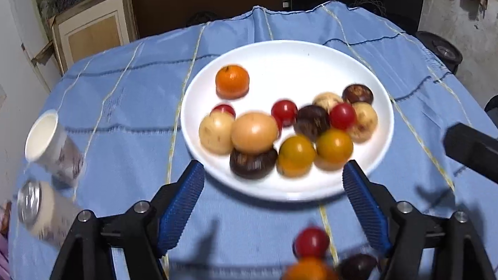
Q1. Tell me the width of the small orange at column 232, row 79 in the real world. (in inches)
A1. 1.7 in

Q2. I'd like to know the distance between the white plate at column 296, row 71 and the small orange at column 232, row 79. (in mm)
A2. 107 mm

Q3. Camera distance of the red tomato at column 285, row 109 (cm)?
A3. 24.2 cm

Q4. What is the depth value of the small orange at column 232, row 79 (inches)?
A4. 10.7 in

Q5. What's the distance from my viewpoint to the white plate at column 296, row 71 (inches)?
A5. 13.0 in

